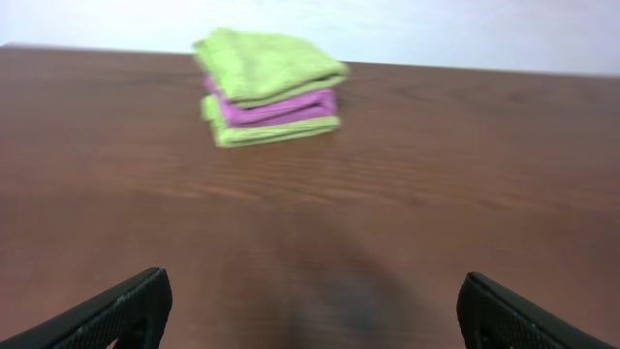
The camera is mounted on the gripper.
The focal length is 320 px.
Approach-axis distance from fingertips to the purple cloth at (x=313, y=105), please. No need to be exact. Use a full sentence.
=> The purple cloth at (x=313, y=105) lies ahead of the gripper tips, along the gripper axis, by 34 centimetres.
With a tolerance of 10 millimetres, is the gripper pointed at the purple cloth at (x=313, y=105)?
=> No.
